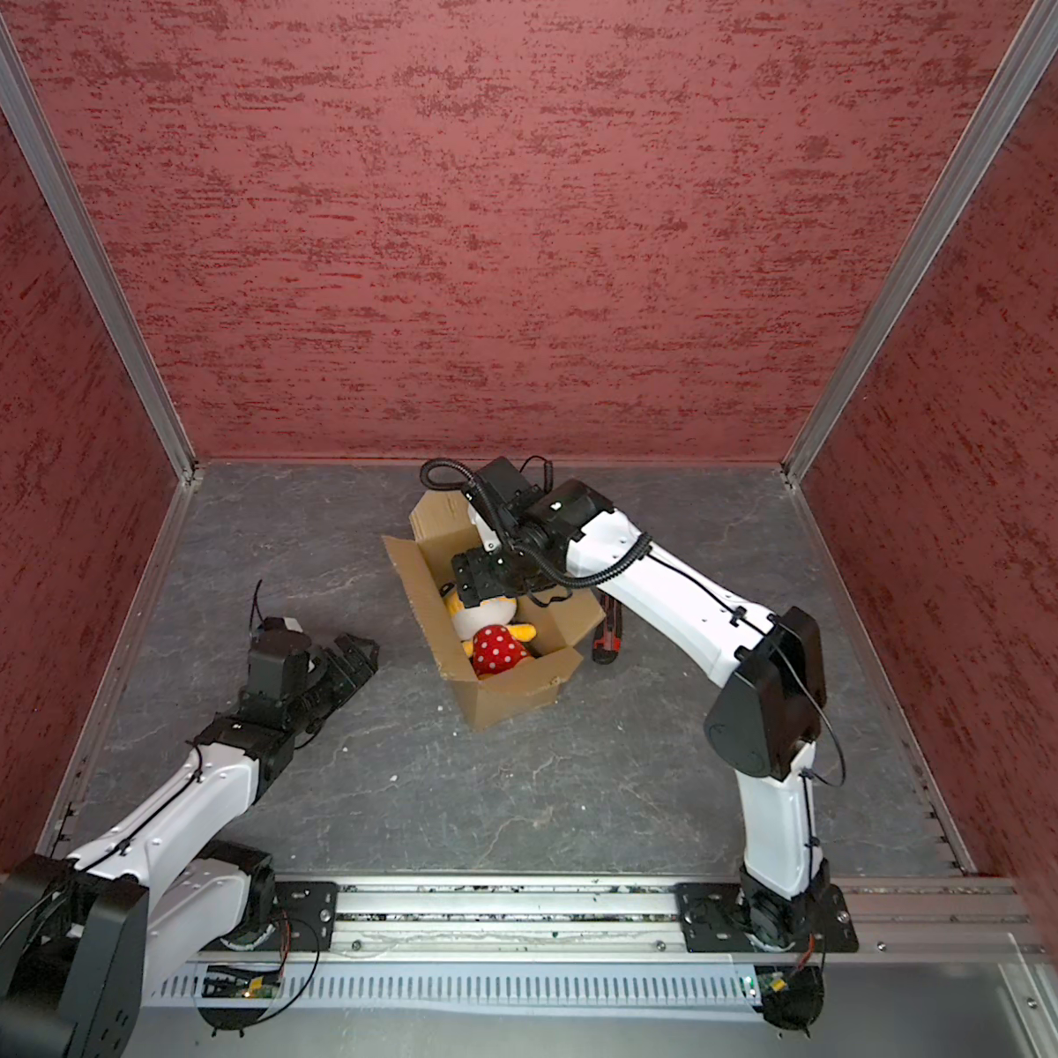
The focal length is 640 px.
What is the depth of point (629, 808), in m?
0.839
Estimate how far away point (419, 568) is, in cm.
87.8
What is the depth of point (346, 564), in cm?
108.6
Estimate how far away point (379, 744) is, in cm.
89.0
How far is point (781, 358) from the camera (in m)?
1.083
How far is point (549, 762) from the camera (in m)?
0.878
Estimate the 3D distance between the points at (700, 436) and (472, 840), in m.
0.826
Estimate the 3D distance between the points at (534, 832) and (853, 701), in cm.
51.5
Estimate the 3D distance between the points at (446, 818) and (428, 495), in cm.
43.4
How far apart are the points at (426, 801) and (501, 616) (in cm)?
26.9
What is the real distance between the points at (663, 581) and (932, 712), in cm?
65.0
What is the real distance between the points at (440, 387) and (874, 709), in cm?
84.4
